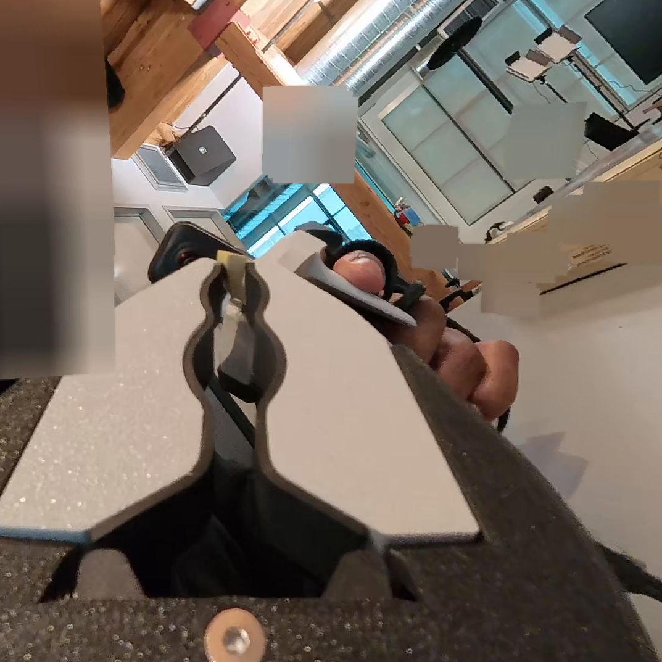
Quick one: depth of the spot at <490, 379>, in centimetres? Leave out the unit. 23.3
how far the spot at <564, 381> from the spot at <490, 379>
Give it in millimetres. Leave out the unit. 154
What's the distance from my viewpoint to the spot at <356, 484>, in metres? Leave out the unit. 0.073
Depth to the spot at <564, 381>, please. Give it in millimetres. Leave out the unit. 364
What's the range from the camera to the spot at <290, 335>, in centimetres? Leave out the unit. 9.8
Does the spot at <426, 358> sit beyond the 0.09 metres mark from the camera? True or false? True
